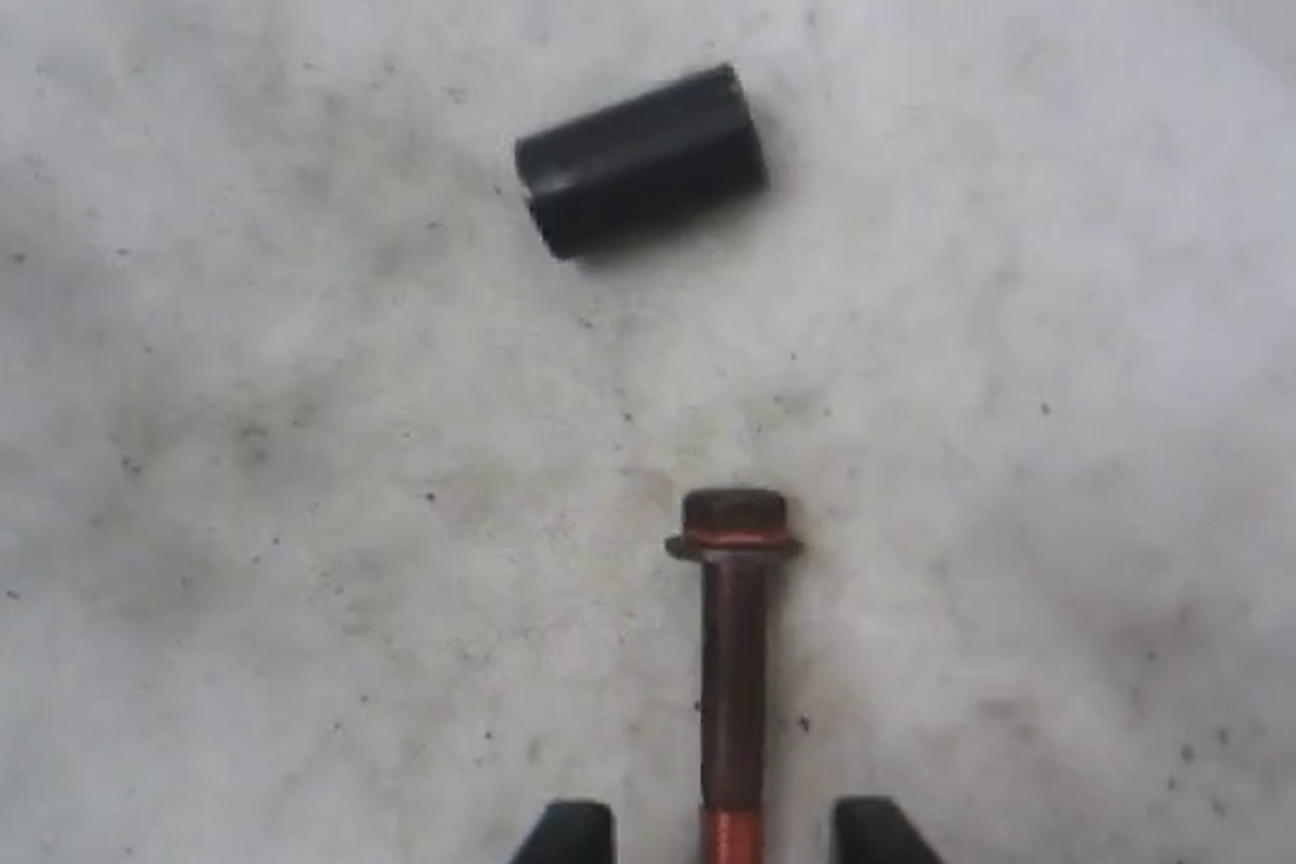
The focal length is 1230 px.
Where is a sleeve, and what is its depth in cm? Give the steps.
Pixel: (641, 159)
Edge pixels: (528, 208), (753, 122)
Size in the image = √((753 − 528)² + (208 − 122)²) = 241 px
True size ≈ 3.4 cm
Distance from the camera = focal length × true size ÷ size in the image = 1230 × 3.4 ÷ 241 = 17.4 cm
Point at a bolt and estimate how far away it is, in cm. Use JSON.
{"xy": [727, 681], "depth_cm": 17.9}
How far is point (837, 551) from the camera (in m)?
0.187
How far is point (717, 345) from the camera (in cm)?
18.7
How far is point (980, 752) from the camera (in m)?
0.186
